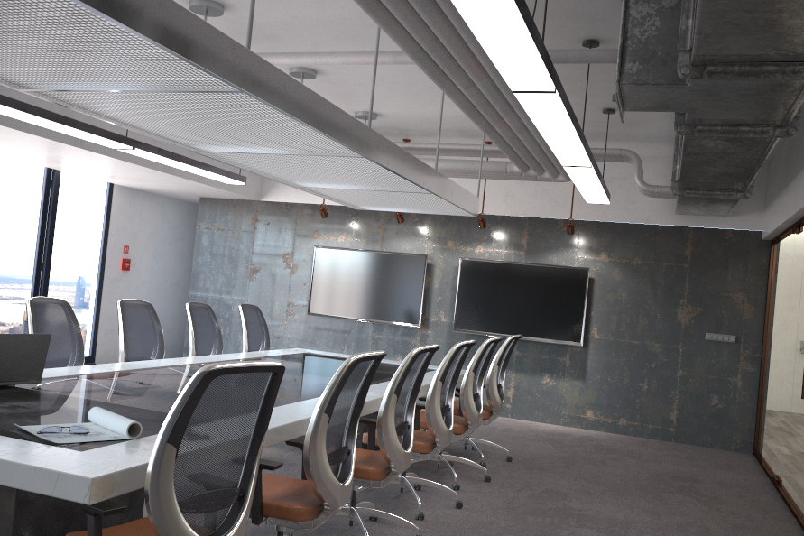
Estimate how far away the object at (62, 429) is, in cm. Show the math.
Edges: (37, 431), (90, 431)
Actual size ~ 20.6 cm
Size in the image = 90 - 37 = 53 px
Focal length ~ 800 px
Depth = focal length * actual size / size in the image = 800 * 20.6 / 53 = 310.9 cm
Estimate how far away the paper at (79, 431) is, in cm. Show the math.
Edges: (22, 429), (137, 421)
Actual size ~ 46.6 cm
Size in the image = sqrt((137 - 22)**2 + (429 - 421)**2) = 115 px
Depth = focal length * actual size / size in the image = 800 * 46.6 / 115 = 324.2 cm
